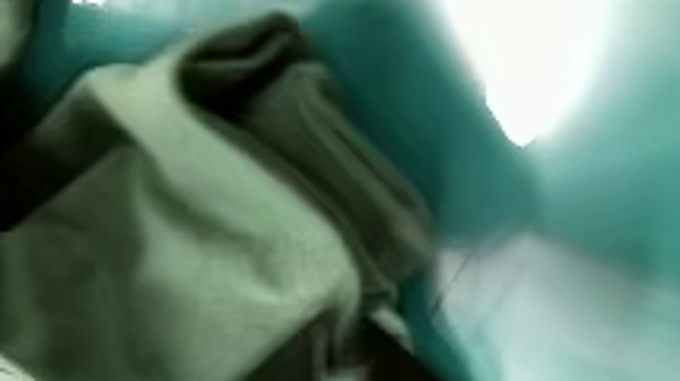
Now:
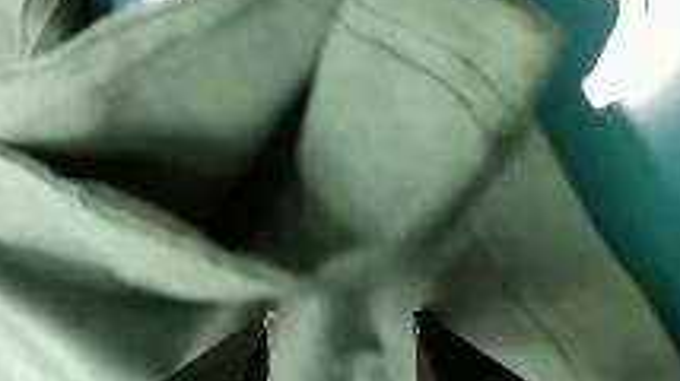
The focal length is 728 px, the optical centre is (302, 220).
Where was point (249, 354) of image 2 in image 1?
on the gripper
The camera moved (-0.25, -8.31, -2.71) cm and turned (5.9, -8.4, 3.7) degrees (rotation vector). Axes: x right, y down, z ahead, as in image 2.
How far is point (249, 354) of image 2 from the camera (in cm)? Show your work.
In image 1: it moves with the camera, so can't triangulate
Depth ≈ 14.2 cm
